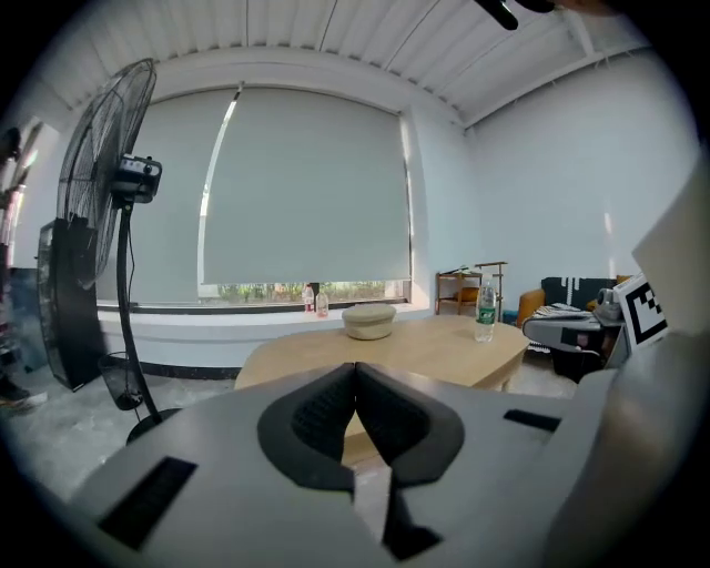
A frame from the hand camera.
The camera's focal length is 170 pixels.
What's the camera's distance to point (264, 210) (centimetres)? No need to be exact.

Around 123 cm.

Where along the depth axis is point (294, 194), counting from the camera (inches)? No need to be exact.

Maybe 52 in.

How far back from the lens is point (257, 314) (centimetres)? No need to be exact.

Looks like 131 cm.

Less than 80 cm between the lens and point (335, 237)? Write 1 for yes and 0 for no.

0

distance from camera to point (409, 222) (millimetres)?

1771 mm or so.

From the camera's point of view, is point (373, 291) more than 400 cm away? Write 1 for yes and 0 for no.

0

